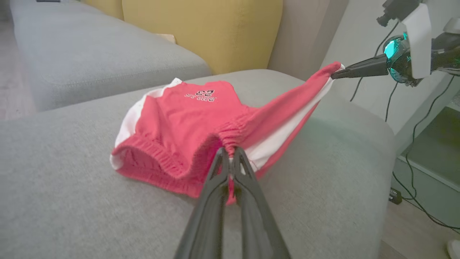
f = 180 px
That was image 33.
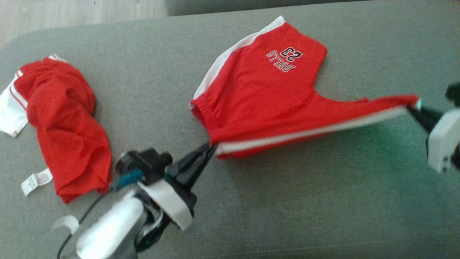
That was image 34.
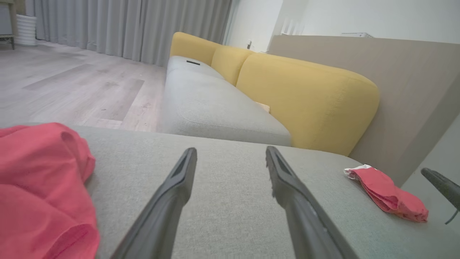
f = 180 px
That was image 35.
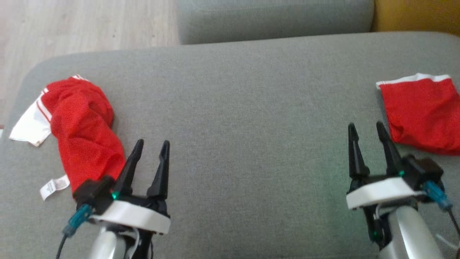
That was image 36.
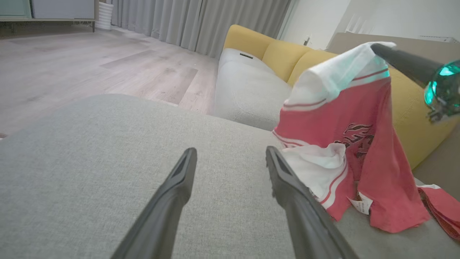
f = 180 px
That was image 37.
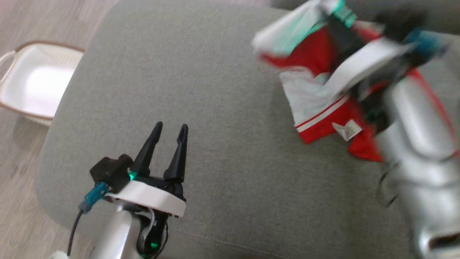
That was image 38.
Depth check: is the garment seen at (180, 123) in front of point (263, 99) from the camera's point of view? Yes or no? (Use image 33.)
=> yes
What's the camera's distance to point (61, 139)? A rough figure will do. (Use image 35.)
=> 18 centimetres
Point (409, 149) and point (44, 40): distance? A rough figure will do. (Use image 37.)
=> 271 centimetres
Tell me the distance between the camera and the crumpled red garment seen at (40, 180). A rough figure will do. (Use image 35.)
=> 16 centimetres
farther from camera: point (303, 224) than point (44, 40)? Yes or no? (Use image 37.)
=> no
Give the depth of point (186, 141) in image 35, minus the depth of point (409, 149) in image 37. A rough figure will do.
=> -28 centimetres
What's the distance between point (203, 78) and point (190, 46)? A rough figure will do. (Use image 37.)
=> 178 centimetres
